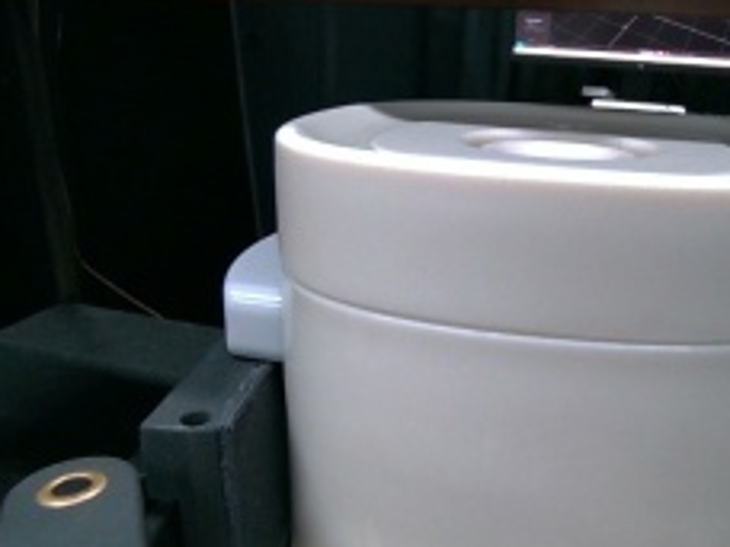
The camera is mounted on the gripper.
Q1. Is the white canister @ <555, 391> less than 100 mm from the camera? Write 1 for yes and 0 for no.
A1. 1

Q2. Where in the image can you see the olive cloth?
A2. Not found

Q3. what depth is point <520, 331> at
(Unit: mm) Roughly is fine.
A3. 65 mm

